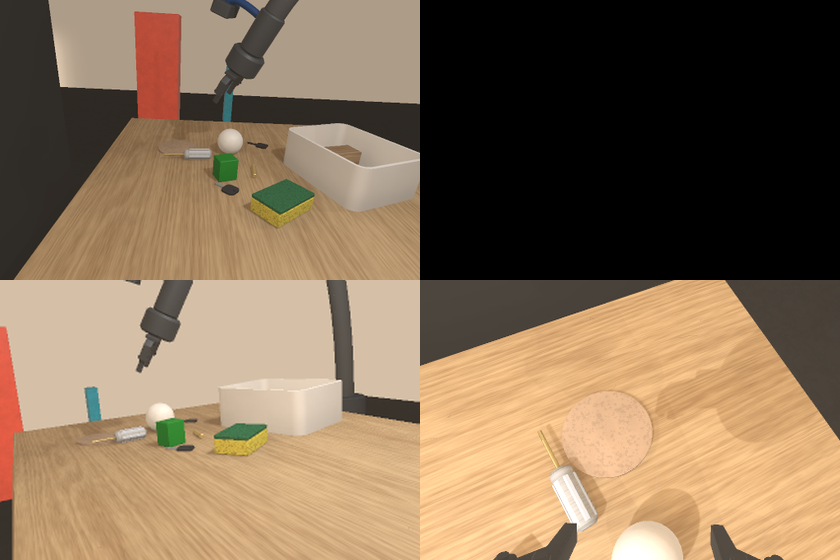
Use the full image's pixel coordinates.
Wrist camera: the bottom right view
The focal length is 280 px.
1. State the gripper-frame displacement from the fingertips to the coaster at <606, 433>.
Shift 45 mm to the left, 15 mm up and 144 mm forward.
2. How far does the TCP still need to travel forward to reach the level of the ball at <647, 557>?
52 mm more.
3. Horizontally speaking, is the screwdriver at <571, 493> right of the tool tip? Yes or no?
No
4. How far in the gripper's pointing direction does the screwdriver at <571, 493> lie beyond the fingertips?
99 mm forward.
